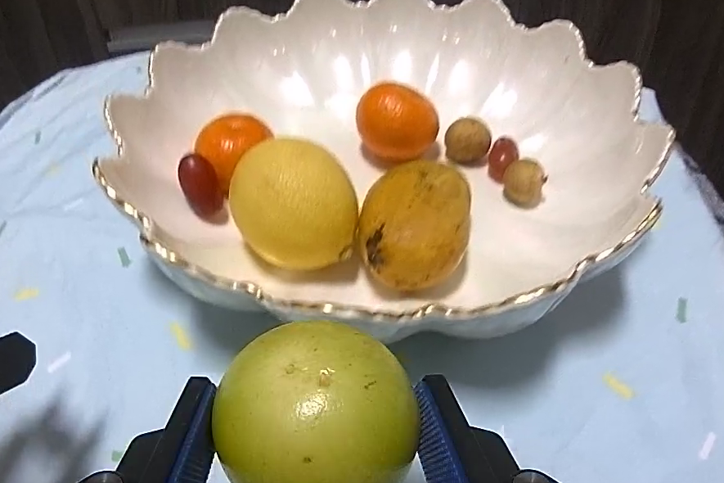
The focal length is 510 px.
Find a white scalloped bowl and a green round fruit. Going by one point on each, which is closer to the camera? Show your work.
White scalloped bowl: pixel (296, 69), depth ≈ 33.2 cm
Green round fruit: pixel (314, 409), depth ≈ 9.3 cm
Comparison: 9.3 < 33.2
Answer: green round fruit
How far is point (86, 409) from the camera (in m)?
0.199
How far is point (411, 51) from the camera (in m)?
0.329
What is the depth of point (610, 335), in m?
0.196
